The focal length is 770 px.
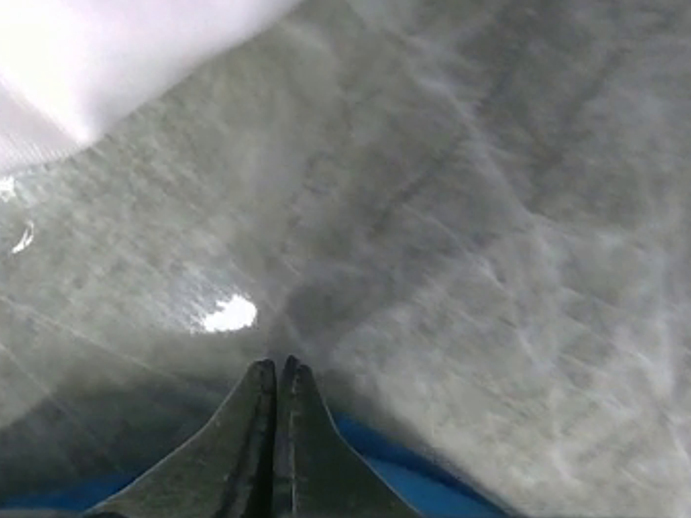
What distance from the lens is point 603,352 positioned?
0.15 m

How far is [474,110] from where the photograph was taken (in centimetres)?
12.5

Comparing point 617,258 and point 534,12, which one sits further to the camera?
point 617,258

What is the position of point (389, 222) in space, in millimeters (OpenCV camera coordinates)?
(8, -6, 136)

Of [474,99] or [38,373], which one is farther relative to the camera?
[38,373]

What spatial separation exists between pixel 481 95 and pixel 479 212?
0.02 metres

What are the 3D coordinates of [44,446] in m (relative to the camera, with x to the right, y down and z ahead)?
(-0.067, 0.041, 0.165)

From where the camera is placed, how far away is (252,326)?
0.15 m

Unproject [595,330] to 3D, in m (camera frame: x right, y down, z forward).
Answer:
(0.048, 0.014, 0.149)

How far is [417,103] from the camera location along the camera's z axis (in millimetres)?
125

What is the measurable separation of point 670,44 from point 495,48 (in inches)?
1.04

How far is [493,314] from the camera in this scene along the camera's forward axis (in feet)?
0.48

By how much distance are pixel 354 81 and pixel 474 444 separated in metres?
0.08

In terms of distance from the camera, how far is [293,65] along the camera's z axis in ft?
0.40

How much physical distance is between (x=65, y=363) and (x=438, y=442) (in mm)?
79

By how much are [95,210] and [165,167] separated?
0.02 m

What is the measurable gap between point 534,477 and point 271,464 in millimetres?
90

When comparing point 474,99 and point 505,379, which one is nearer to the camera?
point 474,99

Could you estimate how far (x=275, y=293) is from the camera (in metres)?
0.14

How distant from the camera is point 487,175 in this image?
13.1 centimetres

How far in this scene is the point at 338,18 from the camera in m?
0.12
